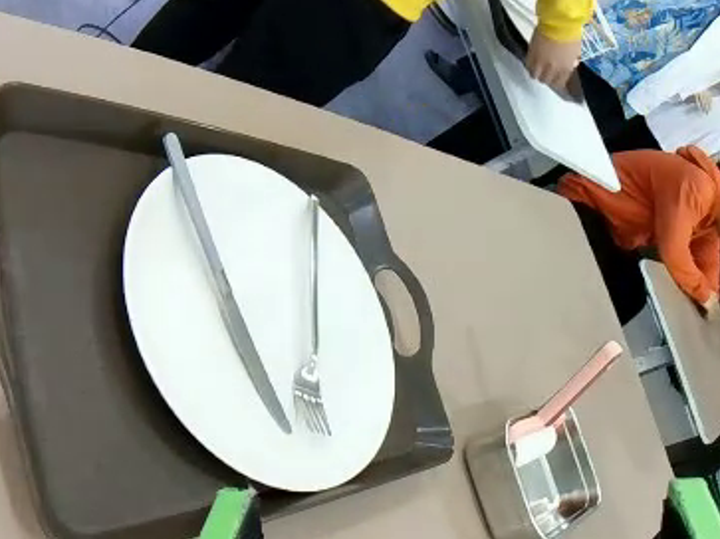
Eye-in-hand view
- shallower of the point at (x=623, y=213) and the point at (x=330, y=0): the point at (x=330, y=0)
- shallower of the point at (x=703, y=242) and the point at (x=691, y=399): the point at (x=691, y=399)
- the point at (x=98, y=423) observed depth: 391 millimetres
